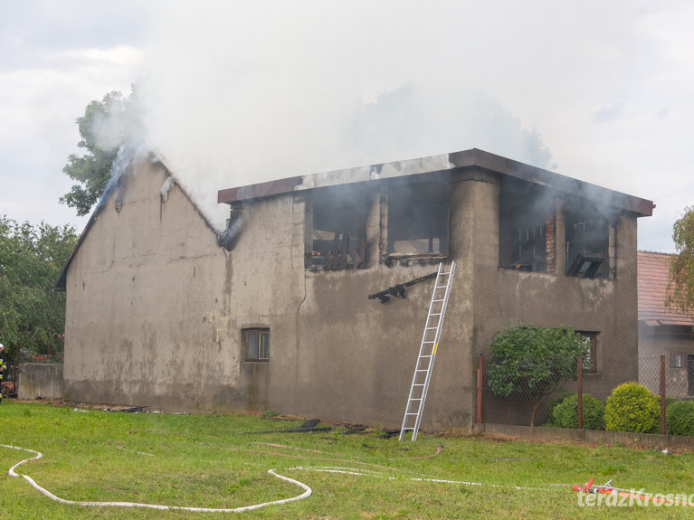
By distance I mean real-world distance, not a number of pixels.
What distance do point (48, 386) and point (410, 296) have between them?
1516cm

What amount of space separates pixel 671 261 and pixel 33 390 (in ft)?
67.5

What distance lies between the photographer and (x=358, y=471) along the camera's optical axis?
9985mm

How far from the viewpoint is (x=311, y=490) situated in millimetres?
8209

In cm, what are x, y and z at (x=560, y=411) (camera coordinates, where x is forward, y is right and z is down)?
(1509, 400, 285)

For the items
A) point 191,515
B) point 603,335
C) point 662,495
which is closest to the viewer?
point 191,515

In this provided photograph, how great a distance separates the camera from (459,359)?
52.0 ft

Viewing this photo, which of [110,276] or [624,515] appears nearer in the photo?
[624,515]

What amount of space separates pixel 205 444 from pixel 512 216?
980cm

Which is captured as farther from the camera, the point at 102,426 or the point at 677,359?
the point at 677,359

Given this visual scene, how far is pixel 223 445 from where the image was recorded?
513 inches

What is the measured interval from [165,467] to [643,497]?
17.4ft

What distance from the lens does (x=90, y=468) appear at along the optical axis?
922 cm

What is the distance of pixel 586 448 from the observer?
13205 mm

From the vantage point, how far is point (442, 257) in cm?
1632

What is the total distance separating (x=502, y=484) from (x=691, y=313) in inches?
739

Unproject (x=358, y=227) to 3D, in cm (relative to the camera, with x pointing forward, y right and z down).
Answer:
(1949, 28, -79)

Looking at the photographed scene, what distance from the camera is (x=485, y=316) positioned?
52.4 feet

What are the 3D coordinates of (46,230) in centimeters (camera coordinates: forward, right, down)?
(3619, -1353, -135)

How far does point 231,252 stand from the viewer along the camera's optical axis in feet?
67.6

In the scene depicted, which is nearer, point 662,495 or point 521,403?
point 662,495

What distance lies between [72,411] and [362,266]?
8.38 metres

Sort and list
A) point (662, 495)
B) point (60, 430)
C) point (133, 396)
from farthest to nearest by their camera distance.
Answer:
point (133, 396) → point (60, 430) → point (662, 495)
